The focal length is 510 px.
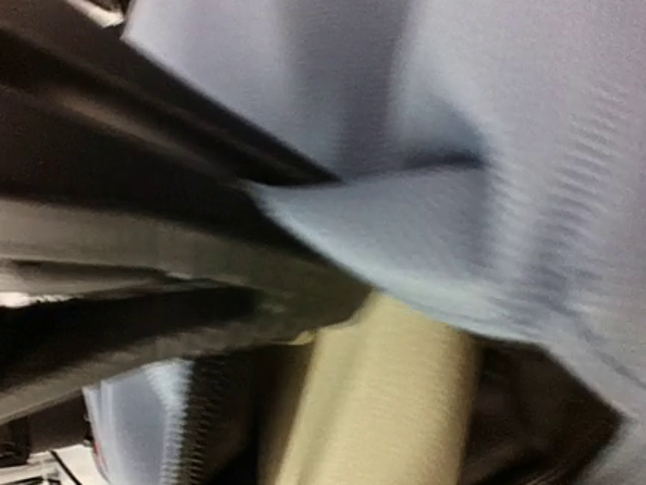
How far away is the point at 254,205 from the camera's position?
6.7cm

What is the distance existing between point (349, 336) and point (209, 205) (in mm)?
35

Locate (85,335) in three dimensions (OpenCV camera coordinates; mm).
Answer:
(-37, 14, 72)

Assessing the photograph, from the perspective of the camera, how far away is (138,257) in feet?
0.196

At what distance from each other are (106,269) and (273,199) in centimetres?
2.4

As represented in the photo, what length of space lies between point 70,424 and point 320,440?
0.358m

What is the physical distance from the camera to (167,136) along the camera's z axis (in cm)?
6.6

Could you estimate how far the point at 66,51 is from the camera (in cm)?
5.4

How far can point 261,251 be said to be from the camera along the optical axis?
6.7 centimetres

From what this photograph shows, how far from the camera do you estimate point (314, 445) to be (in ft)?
0.257

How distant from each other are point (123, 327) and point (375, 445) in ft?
0.143

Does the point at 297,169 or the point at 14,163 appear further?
the point at 297,169

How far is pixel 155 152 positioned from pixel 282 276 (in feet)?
0.081

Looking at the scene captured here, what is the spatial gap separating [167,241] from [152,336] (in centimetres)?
1.9

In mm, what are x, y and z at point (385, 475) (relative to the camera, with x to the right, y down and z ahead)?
(10, 38, 76)

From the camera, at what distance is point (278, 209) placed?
0.218 ft

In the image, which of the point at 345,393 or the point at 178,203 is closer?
the point at 178,203

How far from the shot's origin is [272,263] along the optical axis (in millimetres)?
69

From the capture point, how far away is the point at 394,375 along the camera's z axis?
8.0 centimetres

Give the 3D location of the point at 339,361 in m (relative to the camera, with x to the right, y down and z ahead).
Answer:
(0.003, 0.020, 0.083)
